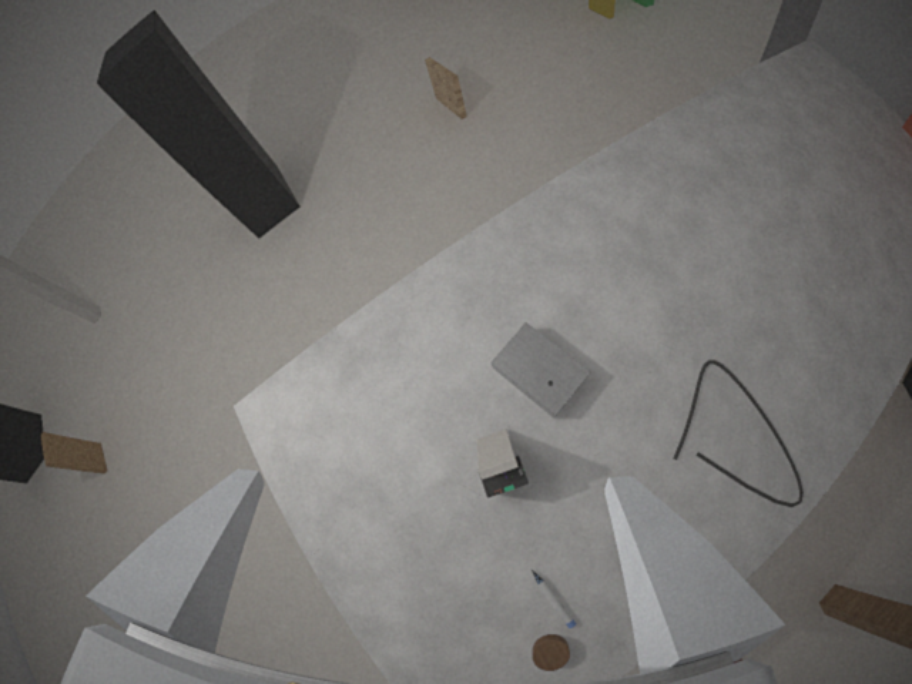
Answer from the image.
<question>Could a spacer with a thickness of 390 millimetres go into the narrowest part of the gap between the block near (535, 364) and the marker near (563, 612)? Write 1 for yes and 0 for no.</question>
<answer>0</answer>
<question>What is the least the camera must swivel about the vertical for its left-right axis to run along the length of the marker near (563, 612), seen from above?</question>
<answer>about 56 deg</answer>
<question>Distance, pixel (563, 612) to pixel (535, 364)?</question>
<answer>about 323 millimetres</answer>
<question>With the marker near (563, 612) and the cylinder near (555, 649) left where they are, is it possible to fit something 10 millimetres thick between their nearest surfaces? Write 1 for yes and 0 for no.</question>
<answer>1</answer>
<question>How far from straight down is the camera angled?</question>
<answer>about 20 deg</answer>
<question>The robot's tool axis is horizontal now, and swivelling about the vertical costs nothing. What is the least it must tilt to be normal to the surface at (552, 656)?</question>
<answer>about 90 deg</answer>
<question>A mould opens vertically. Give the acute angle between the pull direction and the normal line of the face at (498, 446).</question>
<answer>about 66 deg</answer>
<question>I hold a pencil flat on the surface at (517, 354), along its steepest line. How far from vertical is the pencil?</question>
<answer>about 90 deg</answer>
